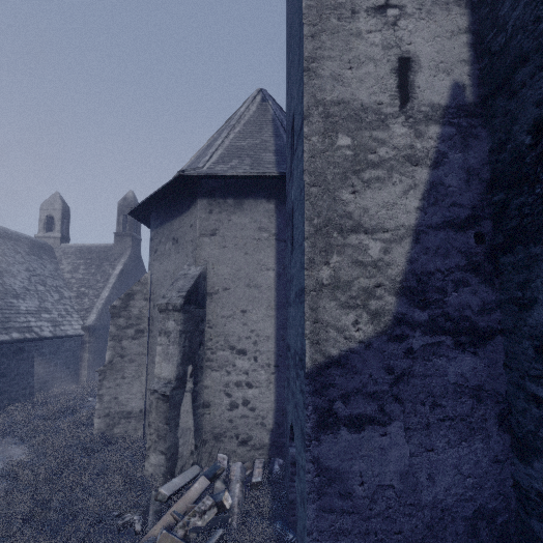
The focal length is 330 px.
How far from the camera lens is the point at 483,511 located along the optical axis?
382cm

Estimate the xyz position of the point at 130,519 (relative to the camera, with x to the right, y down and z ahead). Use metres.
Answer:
(-2.54, 4.46, 5.73)

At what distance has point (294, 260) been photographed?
5.53 m

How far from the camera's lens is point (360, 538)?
3730 millimetres

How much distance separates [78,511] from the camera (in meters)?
5.70

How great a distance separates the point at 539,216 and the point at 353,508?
3.85 m

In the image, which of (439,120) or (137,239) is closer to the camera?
(439,120)

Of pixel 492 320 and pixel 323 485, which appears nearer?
pixel 323 485

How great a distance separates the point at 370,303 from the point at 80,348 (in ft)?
56.9

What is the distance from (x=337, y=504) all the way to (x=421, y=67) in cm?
573

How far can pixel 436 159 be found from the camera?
14.8ft

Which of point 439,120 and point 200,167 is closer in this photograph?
point 439,120

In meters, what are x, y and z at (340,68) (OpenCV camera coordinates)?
(0.94, -2.78, 4.69)

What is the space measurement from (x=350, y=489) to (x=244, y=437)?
4.59 metres

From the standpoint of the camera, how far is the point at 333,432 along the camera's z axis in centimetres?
391

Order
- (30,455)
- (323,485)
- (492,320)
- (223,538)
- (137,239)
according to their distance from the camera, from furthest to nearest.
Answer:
1. (137,239)
2. (30,455)
3. (223,538)
4. (492,320)
5. (323,485)

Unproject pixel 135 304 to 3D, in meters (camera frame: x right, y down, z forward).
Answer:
(-4.27, 1.03, 10.23)

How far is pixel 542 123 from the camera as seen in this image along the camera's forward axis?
3.68 m

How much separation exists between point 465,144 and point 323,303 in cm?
287

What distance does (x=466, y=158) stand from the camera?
4.53 metres

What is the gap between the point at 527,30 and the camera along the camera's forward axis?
12.9 feet

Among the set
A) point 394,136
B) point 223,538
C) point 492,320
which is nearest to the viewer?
point 492,320

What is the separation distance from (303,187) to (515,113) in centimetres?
260
